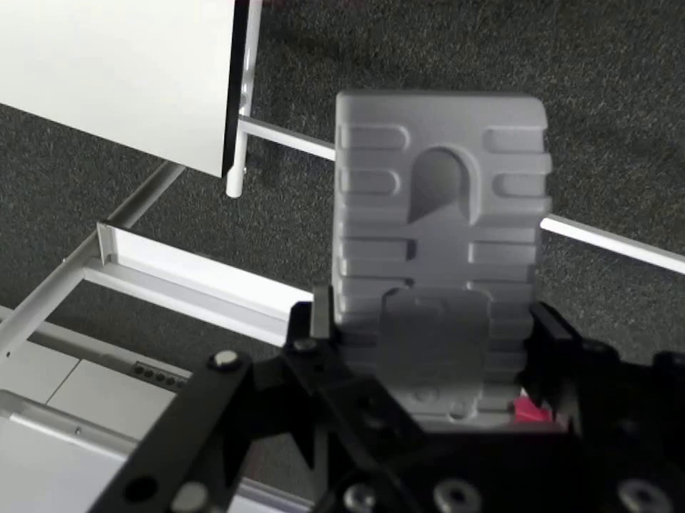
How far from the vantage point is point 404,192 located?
132mm

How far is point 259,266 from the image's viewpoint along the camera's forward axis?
1.554 meters

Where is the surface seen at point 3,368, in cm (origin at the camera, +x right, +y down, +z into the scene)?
(-134.6, 44.7, 189.2)

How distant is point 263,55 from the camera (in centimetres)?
110.9

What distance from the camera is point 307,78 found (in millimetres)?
1119

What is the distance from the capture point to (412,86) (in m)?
1.078

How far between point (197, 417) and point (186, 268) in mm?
538

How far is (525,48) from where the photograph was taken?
0.979 meters

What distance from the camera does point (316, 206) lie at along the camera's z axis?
135.2 cm

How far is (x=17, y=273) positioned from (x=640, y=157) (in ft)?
7.018

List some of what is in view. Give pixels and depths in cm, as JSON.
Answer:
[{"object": "floor", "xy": [623, 70], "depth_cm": 96.7}, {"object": "ridged grey block", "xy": [437, 249], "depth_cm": 13.7}]

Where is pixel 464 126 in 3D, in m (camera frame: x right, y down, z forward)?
(0.032, -0.034, 0.130)

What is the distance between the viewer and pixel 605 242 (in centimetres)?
97.8

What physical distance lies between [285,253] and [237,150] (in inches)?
16.68

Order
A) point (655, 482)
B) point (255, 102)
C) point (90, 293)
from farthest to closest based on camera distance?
point (90, 293)
point (255, 102)
point (655, 482)

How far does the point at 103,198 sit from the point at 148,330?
2.119ft

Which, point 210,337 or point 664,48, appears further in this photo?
point 210,337

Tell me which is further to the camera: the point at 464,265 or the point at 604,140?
the point at 604,140
